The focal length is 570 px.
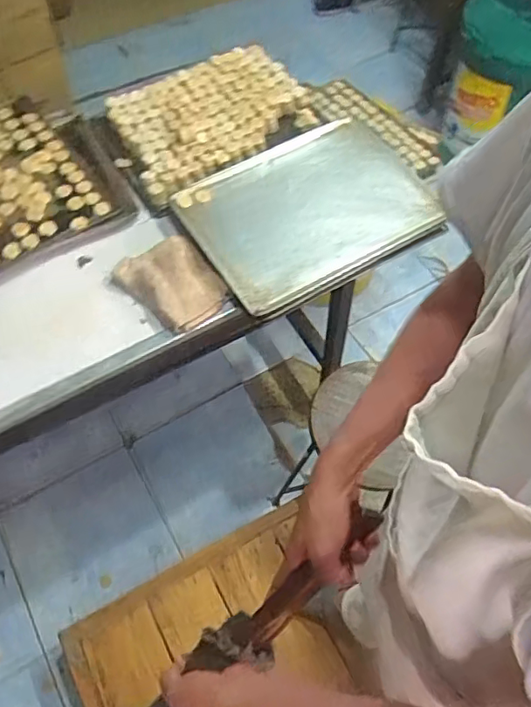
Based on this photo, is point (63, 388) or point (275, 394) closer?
point (63, 388)

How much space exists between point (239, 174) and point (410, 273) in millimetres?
1051

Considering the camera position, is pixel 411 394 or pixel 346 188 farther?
pixel 346 188

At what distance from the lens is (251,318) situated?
3.313 feet

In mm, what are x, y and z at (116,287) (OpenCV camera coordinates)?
(-284, -126, 1085)

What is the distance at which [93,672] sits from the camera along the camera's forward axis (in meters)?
1.30

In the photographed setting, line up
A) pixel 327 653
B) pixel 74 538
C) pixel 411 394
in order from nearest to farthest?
pixel 411 394 < pixel 327 653 < pixel 74 538

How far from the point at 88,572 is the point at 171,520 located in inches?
10.24

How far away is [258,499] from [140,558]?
1.217 ft

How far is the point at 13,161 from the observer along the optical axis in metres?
1.20

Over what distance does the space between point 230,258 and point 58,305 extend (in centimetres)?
33.2

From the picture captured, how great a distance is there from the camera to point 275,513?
1485mm

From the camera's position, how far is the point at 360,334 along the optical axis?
2.00m

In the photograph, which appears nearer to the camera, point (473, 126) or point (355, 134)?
point (355, 134)

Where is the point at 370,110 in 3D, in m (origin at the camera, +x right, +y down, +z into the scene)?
(0.301, -0.696, 1.629)

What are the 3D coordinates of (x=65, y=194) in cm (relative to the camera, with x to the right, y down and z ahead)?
(-40.2, -32.1, 114.7)

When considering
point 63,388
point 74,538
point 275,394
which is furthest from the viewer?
point 275,394

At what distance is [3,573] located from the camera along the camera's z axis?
5.366 feet

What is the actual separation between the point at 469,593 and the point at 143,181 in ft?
3.50

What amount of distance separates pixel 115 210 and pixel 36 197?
166mm

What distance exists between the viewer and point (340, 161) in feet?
3.95

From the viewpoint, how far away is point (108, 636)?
132.0 centimetres

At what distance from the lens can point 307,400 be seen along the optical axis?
72.24 inches
